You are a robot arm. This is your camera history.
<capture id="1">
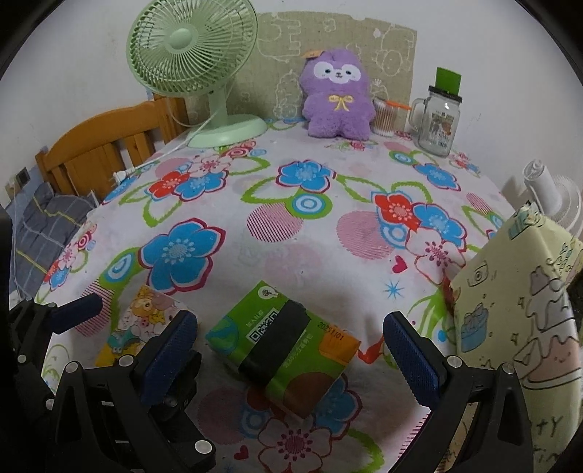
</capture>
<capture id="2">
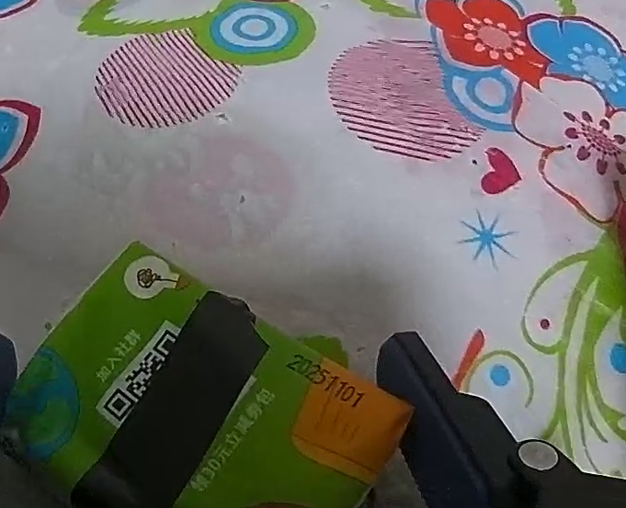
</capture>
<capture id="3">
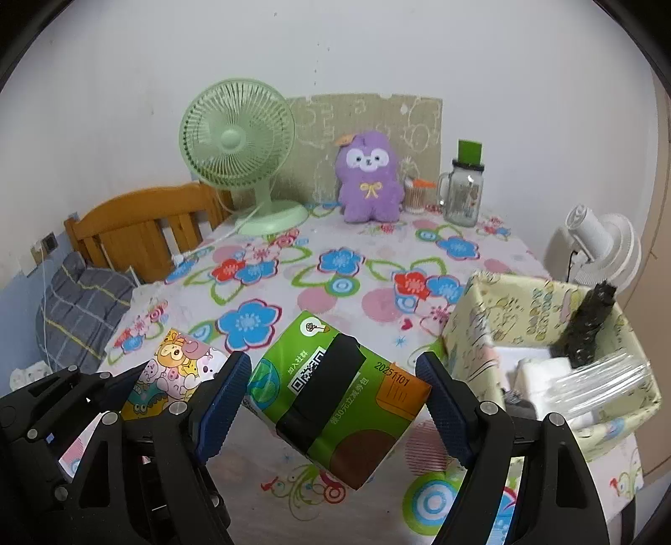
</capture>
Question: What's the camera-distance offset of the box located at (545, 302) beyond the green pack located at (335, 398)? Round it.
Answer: The box located at (545, 302) is farther by 9 cm.

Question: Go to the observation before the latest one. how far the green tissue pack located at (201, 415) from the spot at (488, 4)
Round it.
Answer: I get 22 cm.

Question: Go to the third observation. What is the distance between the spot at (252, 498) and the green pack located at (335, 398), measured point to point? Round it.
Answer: 15 cm

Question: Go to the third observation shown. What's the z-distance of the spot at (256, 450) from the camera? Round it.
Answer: Somewhere near 18 cm.

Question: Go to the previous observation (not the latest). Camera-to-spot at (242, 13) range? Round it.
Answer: The depth is 22 cm.

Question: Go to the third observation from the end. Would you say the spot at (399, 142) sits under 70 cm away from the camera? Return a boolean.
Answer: True

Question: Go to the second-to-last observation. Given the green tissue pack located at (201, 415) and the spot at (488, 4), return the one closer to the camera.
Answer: The green tissue pack located at (201, 415) is nearer.

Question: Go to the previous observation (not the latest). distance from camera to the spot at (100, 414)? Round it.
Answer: It's about 10 cm away.

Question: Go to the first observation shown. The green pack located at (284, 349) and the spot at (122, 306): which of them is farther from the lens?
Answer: The spot at (122, 306) lies farther out.

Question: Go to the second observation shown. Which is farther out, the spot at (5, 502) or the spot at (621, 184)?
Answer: The spot at (621, 184) is farther.

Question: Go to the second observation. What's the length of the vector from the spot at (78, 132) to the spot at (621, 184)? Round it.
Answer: Roughly 19 cm in a straight line.

